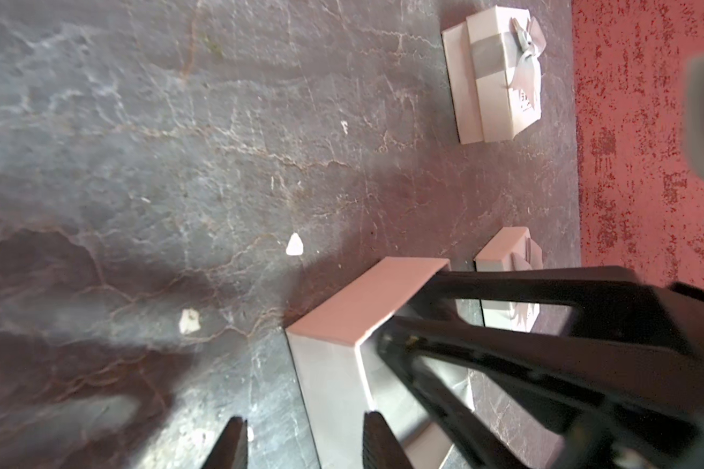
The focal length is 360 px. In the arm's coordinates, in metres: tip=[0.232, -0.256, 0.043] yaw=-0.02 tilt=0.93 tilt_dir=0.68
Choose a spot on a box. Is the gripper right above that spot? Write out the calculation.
Box: pixel (493, 50)
Going straight down, the gripper lands at: (233, 398)
Gap right in the image ~ 0.164 m
Gap up in the image ~ 0.162 m
Image right, in the arm's axes = (cos(yaw), sin(yaw)) = (cos(-0.02), sin(-0.02)) = (1.000, -0.020)
Image up, in the arm's axes = (-sin(yaw), cos(yaw)) = (0.020, 1.000)
Move = gap right * image right + gap up * image up = 0.164 * (1.000, -0.020) + 0.162 * (0.020, 1.000) = (0.167, 0.159) m
Goal = tip + move = (0.232, -0.256) + (0.167, 0.159) = (0.399, -0.097) m
Distance to move = sqrt(0.167**2 + 0.159**2) = 0.231 m
Lined up (within 0.02 m)? 0.231 >= 0.02, so no
